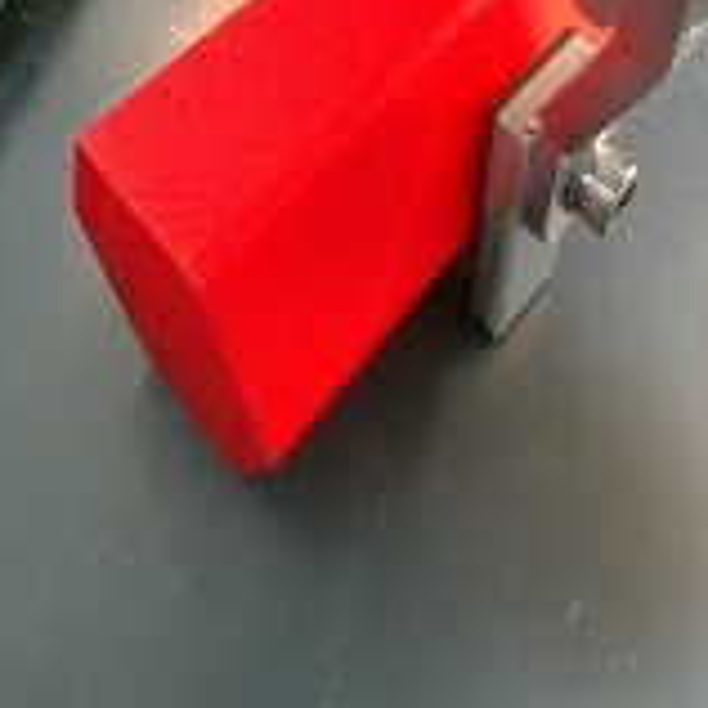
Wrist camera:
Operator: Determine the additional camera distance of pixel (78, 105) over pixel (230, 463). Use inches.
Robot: 1.4 inches
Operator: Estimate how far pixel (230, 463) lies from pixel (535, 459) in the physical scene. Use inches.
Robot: 2.1 inches
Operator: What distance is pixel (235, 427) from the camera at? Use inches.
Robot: 4.8 inches
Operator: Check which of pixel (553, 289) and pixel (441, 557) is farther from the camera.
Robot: pixel (553, 289)
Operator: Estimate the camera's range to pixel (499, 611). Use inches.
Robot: 4.5 inches
